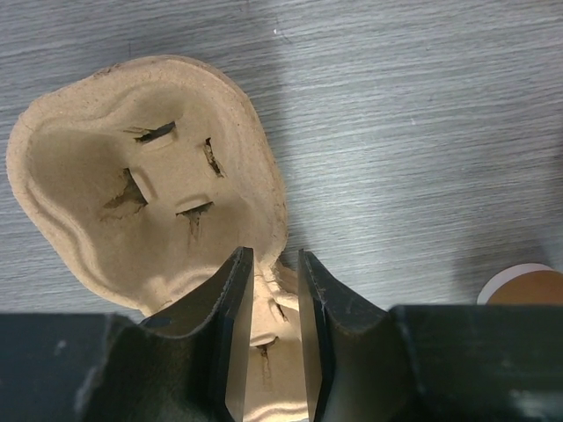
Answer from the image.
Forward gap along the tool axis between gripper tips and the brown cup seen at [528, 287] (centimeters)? approx. 2.1 centimetres
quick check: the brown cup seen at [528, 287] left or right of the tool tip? right
